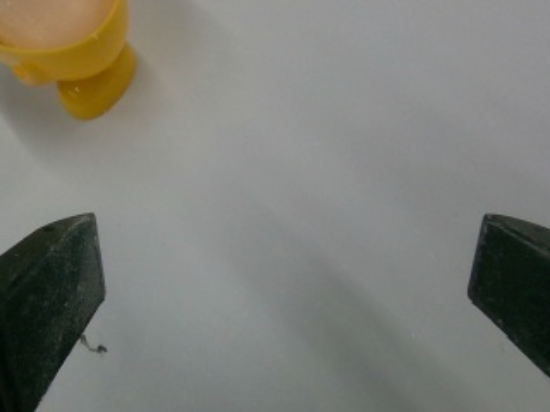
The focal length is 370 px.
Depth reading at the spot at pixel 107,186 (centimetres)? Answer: 17.3 cm.
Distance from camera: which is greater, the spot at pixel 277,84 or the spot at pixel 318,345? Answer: The spot at pixel 277,84.
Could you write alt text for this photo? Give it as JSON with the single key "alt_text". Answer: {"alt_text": "A yellow object partly in view at the top left of a pale grey surface, with two dark gripper fingers at the left and right edges."}
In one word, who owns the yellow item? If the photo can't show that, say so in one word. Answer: Unknown
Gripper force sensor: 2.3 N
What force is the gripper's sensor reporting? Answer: It reads 2.3 N.
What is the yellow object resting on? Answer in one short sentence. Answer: The yellow object is resting on a plain, pale grey surface.
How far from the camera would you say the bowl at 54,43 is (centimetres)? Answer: 15.3 cm.
